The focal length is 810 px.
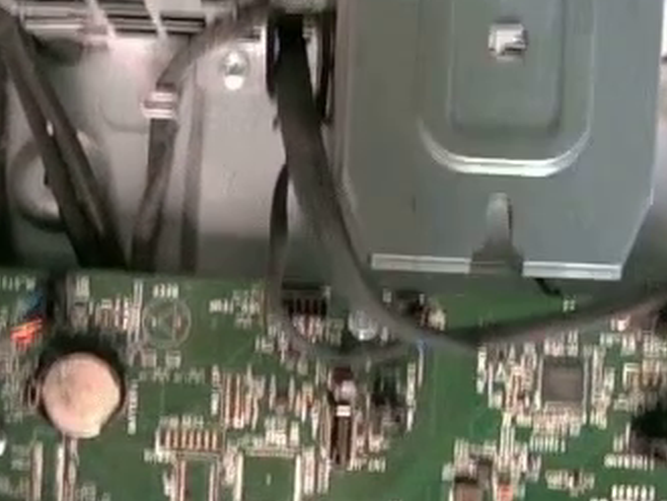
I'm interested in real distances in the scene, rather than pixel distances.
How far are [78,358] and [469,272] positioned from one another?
11.0 centimetres

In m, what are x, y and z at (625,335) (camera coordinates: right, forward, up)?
(0.074, 0.217, -0.022)

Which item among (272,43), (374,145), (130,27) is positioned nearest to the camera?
(374,145)

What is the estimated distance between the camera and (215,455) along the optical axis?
0.206 metres

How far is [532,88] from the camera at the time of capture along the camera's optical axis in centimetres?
12.8

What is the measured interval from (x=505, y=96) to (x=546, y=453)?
119 millimetres

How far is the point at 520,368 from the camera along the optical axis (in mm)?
214

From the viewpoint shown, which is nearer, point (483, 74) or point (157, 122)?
point (483, 74)

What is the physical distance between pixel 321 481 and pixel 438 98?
118 mm

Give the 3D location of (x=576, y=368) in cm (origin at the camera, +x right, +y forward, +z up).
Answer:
(6.2, 21.5, -3.0)

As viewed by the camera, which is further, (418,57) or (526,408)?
(526,408)

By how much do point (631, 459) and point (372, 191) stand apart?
0.131m

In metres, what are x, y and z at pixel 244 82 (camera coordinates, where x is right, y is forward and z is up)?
(-0.024, 0.216, 0.046)

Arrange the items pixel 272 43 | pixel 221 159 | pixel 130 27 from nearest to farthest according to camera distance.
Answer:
pixel 272 43
pixel 130 27
pixel 221 159

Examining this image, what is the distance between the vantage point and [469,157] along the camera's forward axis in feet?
0.417

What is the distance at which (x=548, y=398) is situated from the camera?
0.215 metres

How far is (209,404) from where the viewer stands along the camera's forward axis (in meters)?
0.205

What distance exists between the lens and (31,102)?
0.205 meters

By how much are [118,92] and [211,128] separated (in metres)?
0.028

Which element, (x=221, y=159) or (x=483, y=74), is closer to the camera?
(x=483, y=74)

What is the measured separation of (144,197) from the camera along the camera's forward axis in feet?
0.704

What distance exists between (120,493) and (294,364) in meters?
0.056

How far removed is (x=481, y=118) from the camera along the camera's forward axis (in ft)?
0.417
